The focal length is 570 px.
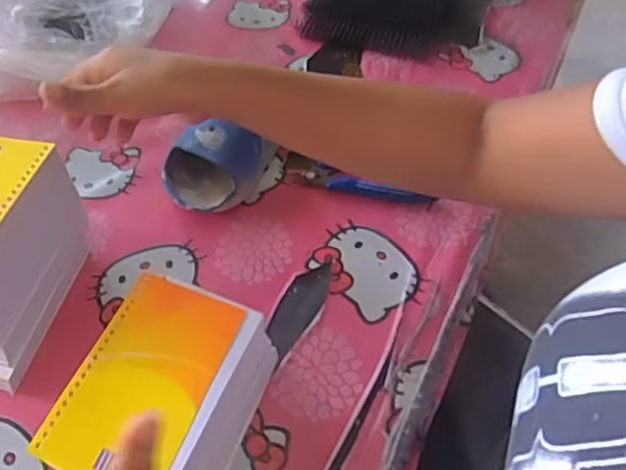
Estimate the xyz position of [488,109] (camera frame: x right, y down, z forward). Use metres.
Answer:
(0.113, -0.084, 0.395)

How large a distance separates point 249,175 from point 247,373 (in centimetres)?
17.9

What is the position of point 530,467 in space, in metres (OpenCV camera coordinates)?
(0.083, 0.089, 0.259)

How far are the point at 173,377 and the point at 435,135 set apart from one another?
0.230 metres

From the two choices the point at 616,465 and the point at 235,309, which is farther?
the point at 235,309

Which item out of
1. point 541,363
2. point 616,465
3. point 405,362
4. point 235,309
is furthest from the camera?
point 405,362

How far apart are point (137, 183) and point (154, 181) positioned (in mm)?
16

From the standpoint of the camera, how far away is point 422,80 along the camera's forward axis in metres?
0.637

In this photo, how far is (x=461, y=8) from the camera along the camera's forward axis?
2.347ft

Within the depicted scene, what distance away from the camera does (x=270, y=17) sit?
0.701 meters

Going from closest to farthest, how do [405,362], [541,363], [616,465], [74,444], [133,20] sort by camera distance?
[616,465] < [541,363] < [74,444] < [405,362] < [133,20]

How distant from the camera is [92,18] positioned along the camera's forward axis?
24.13 inches

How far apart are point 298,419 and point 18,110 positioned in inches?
17.85

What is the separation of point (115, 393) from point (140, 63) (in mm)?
210

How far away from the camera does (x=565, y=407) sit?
0.257 meters

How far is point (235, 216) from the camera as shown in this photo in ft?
1.650

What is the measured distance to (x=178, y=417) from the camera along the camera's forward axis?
1.109 feet

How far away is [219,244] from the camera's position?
1.596 feet

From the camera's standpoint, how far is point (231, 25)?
69.2 centimetres

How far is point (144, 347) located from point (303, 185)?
0.224 metres

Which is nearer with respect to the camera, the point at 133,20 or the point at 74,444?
the point at 74,444

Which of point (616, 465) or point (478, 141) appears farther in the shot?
point (478, 141)

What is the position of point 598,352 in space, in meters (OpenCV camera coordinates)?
(0.110, 0.044, 0.258)
